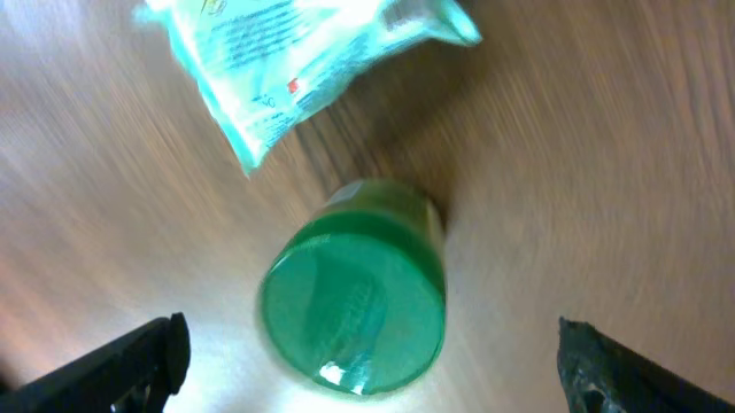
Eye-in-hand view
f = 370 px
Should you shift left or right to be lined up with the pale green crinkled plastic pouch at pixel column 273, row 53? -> left
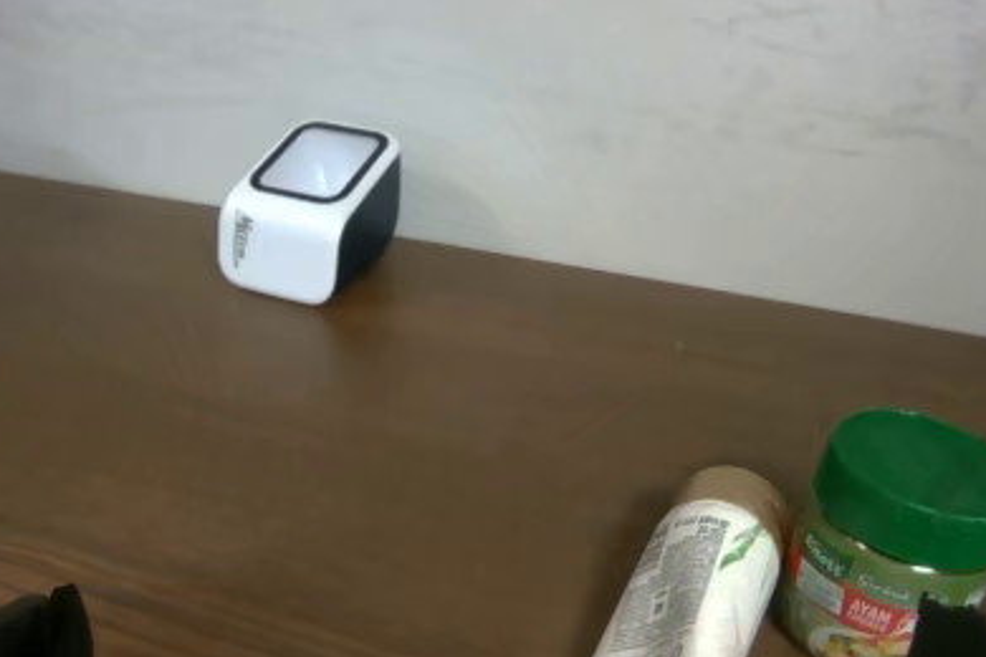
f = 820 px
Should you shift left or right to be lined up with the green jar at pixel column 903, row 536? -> right
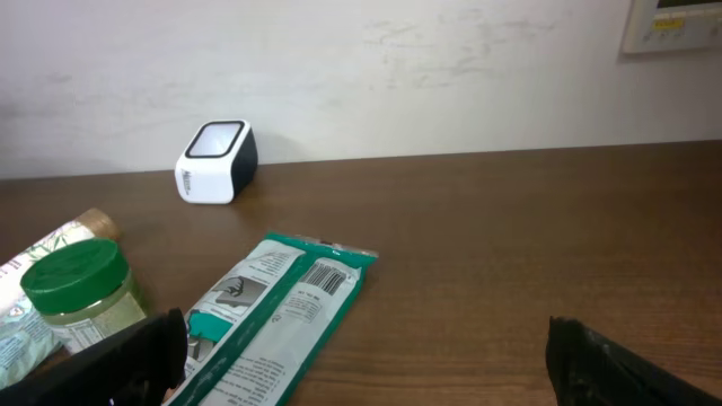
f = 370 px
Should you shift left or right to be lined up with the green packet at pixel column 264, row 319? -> left
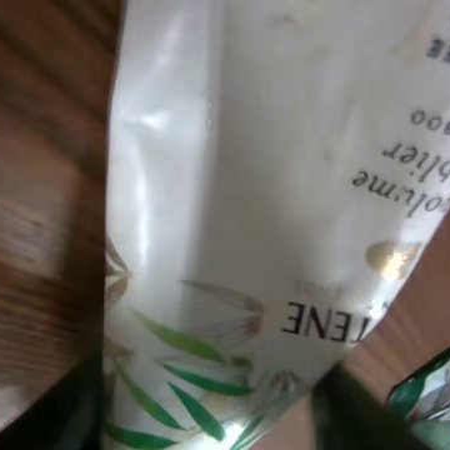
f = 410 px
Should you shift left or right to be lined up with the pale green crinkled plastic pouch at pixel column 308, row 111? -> right
